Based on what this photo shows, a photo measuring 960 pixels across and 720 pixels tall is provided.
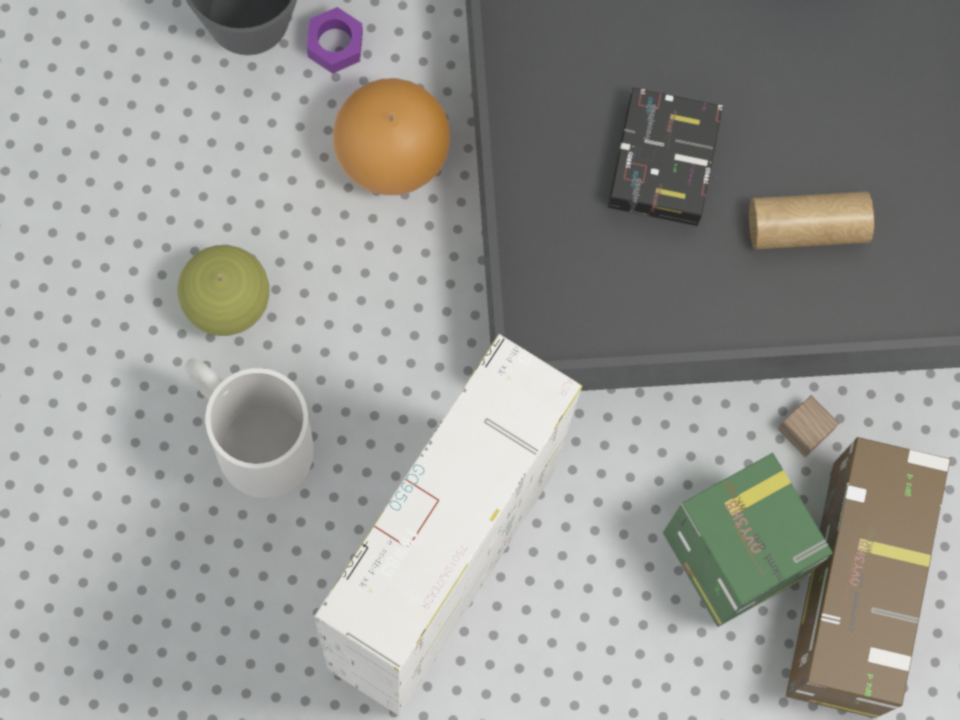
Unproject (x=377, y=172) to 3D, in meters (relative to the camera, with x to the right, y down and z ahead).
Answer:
(-0.071, -0.130, 1.749)

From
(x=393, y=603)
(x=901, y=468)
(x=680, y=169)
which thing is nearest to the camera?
(x=393, y=603)

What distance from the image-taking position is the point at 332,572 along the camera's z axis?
1747 millimetres

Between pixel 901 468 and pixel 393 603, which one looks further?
pixel 901 468

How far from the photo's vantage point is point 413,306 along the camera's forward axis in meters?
1.791

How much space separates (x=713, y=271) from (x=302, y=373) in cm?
30.2

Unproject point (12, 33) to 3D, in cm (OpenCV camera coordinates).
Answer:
(-33.9, -23.7, 182.7)

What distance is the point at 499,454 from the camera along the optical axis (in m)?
1.468

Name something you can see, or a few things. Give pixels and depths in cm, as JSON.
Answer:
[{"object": "nut", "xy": [330, 23], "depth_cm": 182.3}]

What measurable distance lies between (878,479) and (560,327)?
10.15 inches

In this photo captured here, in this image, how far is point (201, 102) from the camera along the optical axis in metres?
1.820

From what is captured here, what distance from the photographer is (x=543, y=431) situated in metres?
1.472

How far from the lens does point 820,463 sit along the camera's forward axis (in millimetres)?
1775

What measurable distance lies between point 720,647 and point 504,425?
350mm

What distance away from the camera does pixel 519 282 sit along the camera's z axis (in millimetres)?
1794

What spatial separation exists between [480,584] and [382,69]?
1.273 ft

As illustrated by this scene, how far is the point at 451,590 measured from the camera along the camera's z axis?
1.456 m
